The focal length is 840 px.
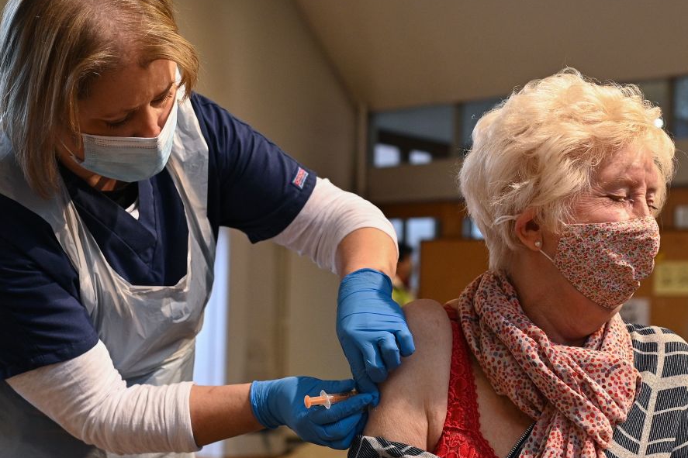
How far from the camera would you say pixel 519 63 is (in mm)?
4767

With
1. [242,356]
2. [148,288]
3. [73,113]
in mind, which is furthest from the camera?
[242,356]

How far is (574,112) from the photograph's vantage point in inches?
51.0

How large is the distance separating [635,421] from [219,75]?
412 cm

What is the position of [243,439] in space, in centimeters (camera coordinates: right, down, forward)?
(-72, 151, 600)

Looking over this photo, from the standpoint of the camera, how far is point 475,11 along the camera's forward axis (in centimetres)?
460

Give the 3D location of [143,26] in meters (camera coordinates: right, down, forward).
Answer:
(-0.30, -0.30, 1.24)

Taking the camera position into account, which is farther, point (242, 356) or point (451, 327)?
point (242, 356)

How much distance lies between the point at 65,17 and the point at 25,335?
0.48 m

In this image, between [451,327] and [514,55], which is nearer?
[451,327]

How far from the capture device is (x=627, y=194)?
4.17 feet

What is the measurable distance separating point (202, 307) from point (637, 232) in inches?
30.9

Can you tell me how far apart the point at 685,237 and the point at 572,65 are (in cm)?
149

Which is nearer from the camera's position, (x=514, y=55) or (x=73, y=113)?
(x=73, y=113)

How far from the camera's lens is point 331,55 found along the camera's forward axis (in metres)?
5.20

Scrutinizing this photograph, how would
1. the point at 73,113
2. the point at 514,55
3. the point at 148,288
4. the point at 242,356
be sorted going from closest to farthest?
the point at 73,113 → the point at 148,288 → the point at 514,55 → the point at 242,356

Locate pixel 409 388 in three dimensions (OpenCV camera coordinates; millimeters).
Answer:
(100, 243, 1279)

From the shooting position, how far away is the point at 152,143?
51.5 inches

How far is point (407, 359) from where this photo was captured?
51.6 inches

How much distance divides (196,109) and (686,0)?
11.1 ft

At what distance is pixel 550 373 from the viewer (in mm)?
1228

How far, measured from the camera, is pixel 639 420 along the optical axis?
127 centimetres

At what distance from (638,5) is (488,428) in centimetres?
353
